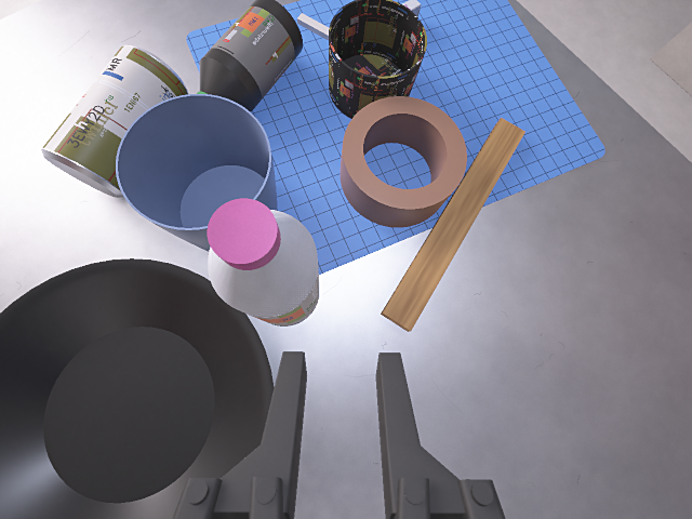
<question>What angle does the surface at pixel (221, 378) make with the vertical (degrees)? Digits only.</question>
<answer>60</answer>
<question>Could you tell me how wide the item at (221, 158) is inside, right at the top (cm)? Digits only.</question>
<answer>10.4</answer>
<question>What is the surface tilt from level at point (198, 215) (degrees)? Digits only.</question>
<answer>0</answer>
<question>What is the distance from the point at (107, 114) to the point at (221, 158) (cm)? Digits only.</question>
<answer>9.2</answer>
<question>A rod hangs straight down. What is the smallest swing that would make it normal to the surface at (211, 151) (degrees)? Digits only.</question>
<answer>85</answer>
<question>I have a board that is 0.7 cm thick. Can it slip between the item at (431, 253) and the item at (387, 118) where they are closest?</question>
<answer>No.</answer>
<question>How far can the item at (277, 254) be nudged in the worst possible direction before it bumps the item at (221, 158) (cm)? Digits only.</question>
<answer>1.3</answer>
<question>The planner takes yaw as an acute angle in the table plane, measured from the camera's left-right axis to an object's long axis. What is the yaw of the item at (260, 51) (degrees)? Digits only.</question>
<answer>58</answer>
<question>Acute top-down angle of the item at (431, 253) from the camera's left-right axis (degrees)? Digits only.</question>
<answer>57</answer>
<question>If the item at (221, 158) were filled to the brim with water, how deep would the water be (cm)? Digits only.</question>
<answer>9.0</answer>
